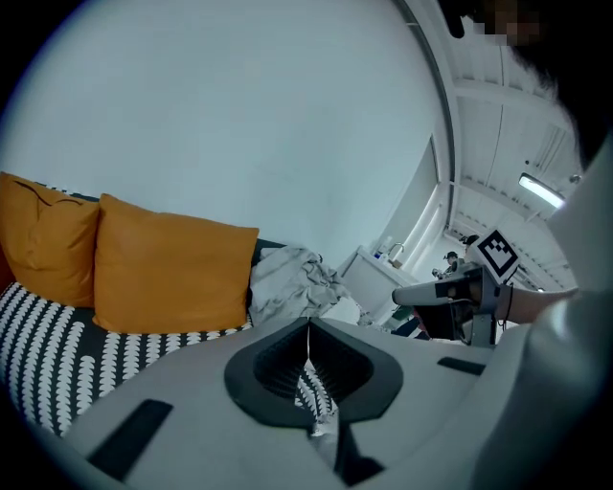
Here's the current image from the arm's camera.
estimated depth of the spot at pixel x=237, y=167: 18 inches
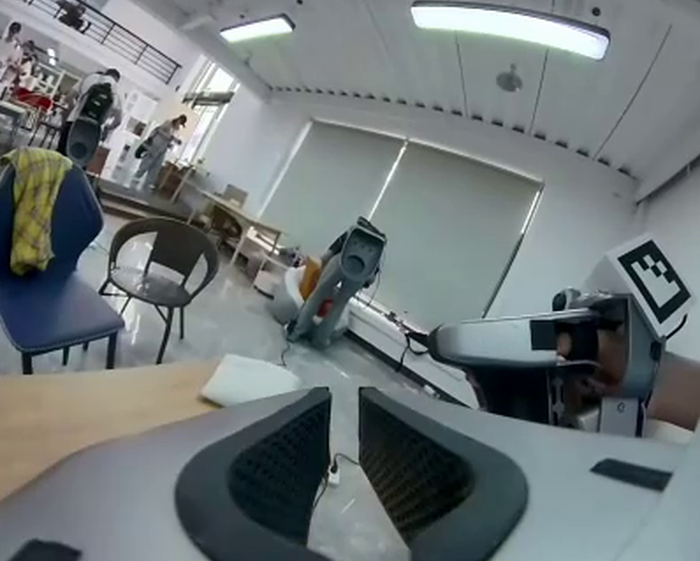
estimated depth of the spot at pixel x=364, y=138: 127 inches
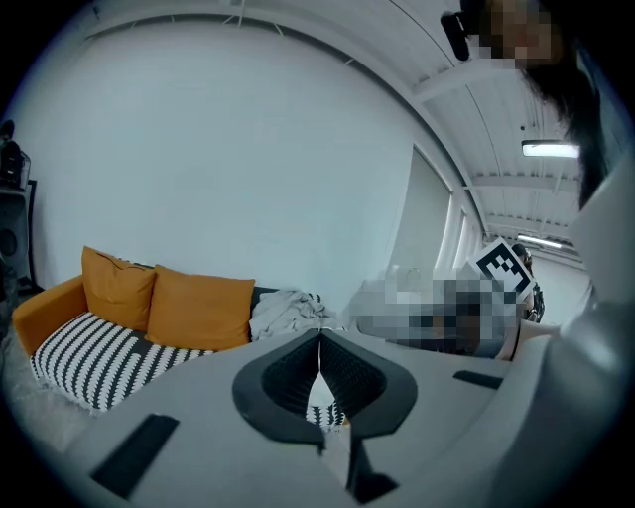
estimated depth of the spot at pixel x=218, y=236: 29 inches
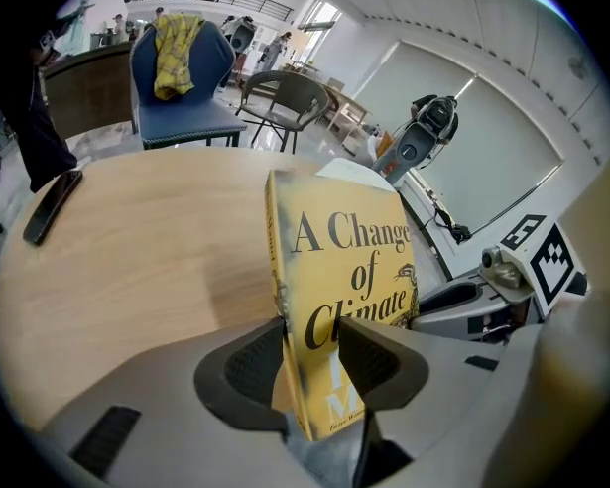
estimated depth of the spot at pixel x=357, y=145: 80 inches
